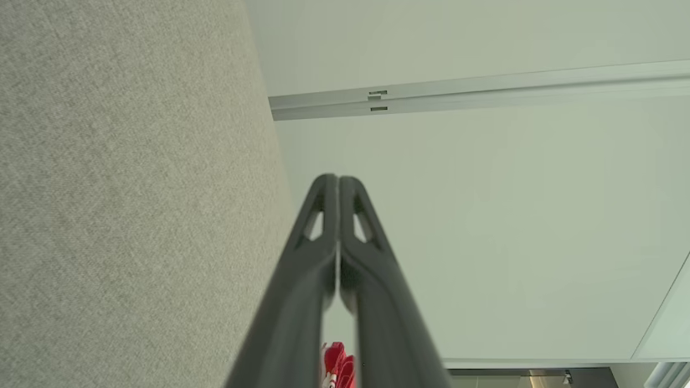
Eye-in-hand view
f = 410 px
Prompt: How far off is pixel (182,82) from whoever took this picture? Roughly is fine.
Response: 25 cm

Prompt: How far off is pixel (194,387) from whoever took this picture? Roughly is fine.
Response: 26 cm

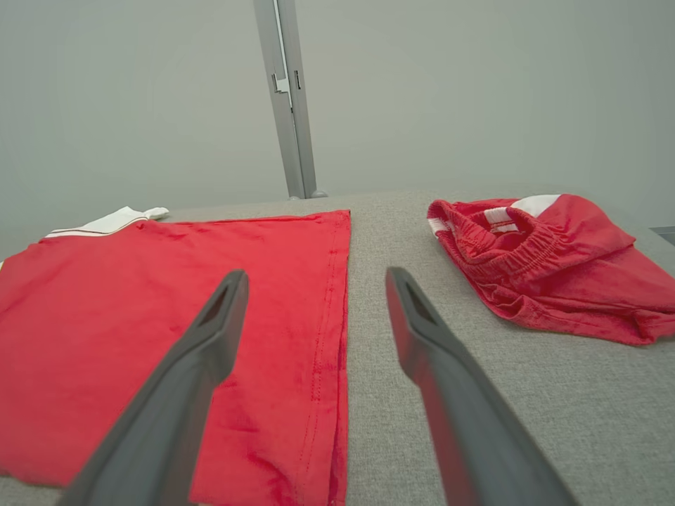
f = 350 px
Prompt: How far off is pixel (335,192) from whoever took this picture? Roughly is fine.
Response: 81 cm

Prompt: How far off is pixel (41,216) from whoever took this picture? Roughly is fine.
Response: 82 cm

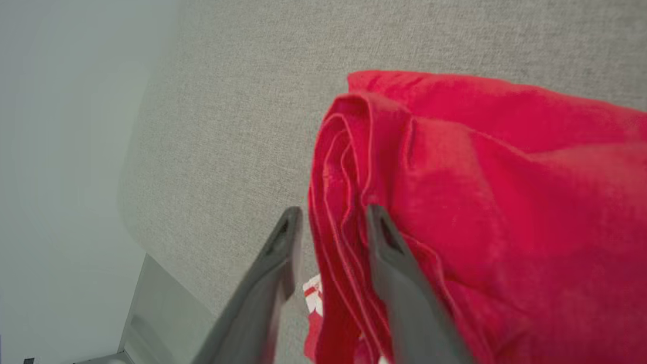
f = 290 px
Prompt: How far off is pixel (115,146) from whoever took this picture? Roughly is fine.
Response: 51 cm

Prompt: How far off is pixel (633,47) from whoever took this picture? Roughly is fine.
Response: 12 cm

